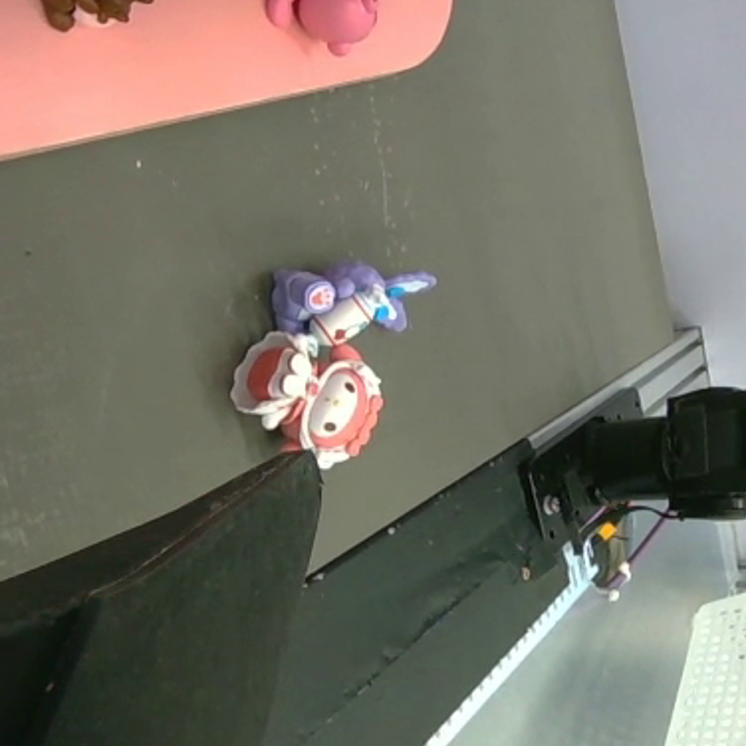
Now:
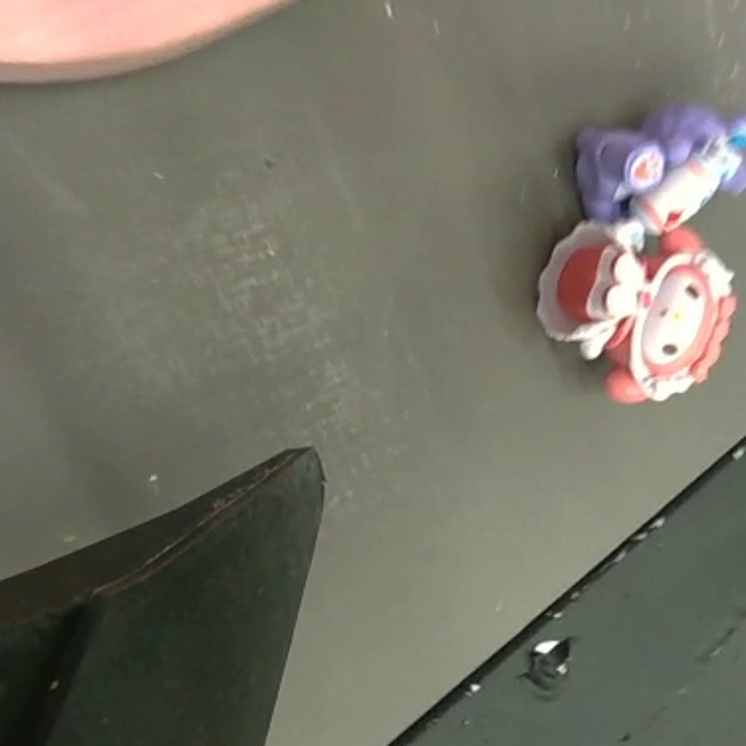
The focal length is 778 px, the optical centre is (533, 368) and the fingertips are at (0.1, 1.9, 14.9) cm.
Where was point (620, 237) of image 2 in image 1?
[298, 343]
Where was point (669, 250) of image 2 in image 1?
[336, 358]
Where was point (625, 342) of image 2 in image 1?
[297, 420]
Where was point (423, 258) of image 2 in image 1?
[143, 341]
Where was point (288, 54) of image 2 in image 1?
[56, 181]
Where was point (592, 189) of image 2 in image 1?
[282, 310]
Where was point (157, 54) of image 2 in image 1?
out of view
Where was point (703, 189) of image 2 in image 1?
[363, 317]
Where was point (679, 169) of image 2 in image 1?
[346, 301]
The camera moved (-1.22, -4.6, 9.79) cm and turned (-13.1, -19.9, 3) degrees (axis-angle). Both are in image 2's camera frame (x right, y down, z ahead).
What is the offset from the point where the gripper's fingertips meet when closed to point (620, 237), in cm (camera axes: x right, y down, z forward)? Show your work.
In image 1: (298, 343)
Lens distortion: small
Without the rotation = (298, 343) rotated by (13.1, 19.9, -3) degrees = (567, 169)
Shift in y = 169 - 237 = -68 px
Pixels from centre = 169 - 368 = -199 px
Depth = (focal length * move down - pixels from centre * move ahead) / shift = (778 * (-4.6) - (-199) * 9.79) / (-68) = (-3578.8 - (-1948.21)) / (-68) = -1630.59 / (-68) = 24.0 cm
Right of the camera = (x - centre x) * depth / focal length = (620 - 533) * 24.0 / 778 = 2.7 cm
Down from the camera = (y - centre y) * depth / focal length = (237 - 368) * 24.0 / 778 = -4.0 cm
From the fingertips = (right, down, depth) - fingertips = (2.7, -4.0, 24.0) - (0.1, 1.9, 14.9) = (2.6, -5.9, 9.1) cm
Would the fingertips close on that exact spot? no
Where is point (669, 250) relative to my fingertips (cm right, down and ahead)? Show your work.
In image 1: (336, 358)
Lens distortion: small
Without the rotation = (336, 358) rotated by (13.1, 19.9, -3) degrees = (605, 181)
Shift in y = 181 - 250 = -69 px
Pixels from centre = 181 - 368 = -187 px
Depth = (focal length * move down - pixels from centre * move ahead) / shift = (778 * (-4.6) - (-187) * 9.79) / (-69) = (-3578.8 - (-1830.73)) / (-69) = -1748.07 / (-69) = 25.3 cm
Right of the camera = (x - centre x) * depth / focal length = (669 - 533) * 25.3 / 778 = 4.4 cm
Down from the camera = (y - centre y) * depth / focal length = (250 - 368) * 25.3 / 778 = -3.8 cm
From the fingertips = (right, down, depth) - fingertips = (4.4, -3.8, 25.3) - (0.1, 1.9, 14.9) = (4.3, -5.7, 10.4) cm
Would the fingertips close on that exact spot? no
